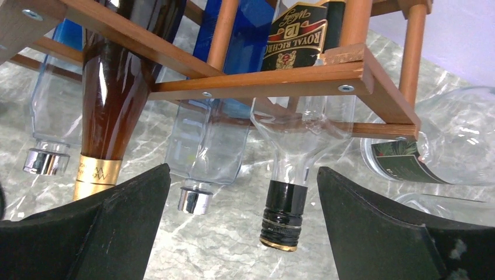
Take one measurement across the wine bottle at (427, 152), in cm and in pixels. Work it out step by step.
True size ≈ 8.6 cm
Opposite edges: (427, 99), (427, 182)
Apparent size = 182 - 99 = 83 px
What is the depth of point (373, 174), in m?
0.353
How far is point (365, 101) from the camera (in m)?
0.161
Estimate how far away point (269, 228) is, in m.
0.180
